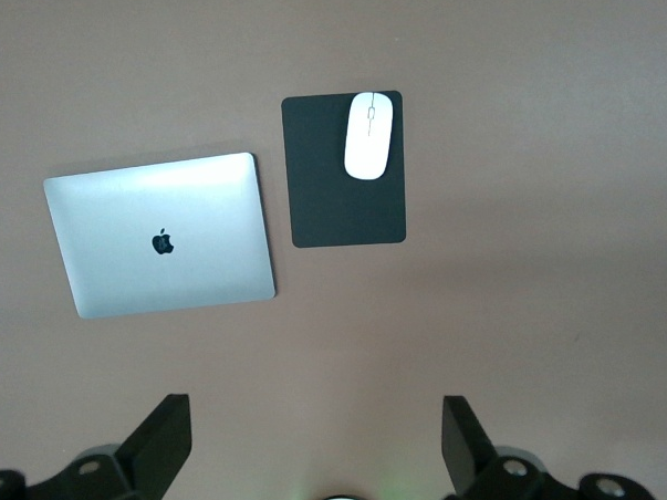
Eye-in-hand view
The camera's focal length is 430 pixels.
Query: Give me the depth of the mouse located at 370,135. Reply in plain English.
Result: Looking through the camera, the mouse located at 370,135 is about 22.3 in away.
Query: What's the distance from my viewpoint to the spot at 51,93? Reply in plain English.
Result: Judging by eye, the spot at 51,93 is 23.4 in from the camera.
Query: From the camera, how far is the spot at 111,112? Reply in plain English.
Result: The depth of the spot at 111,112 is 23.5 in.
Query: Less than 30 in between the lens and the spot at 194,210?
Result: yep
